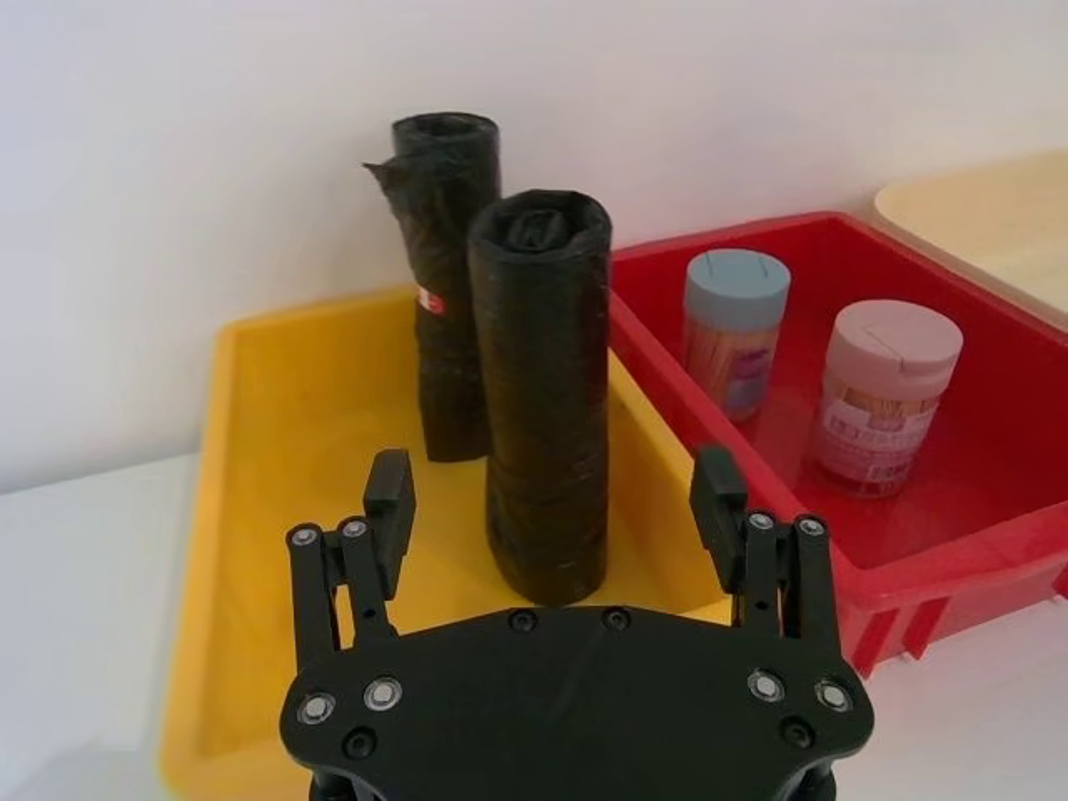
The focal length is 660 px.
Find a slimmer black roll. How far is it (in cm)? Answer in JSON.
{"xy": [438, 284], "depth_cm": 29.2}
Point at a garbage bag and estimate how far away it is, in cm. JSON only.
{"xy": [543, 401], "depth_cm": 20.5}
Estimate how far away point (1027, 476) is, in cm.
31.5
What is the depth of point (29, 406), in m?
0.34
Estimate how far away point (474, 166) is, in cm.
25.9
